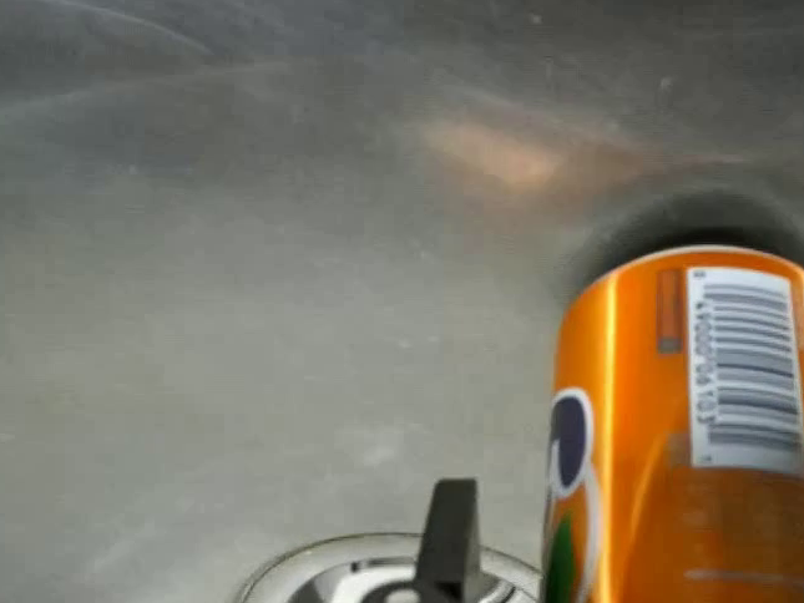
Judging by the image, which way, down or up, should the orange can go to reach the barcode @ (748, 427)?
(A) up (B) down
(A) up
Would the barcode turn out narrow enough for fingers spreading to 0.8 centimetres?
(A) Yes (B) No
(B) No
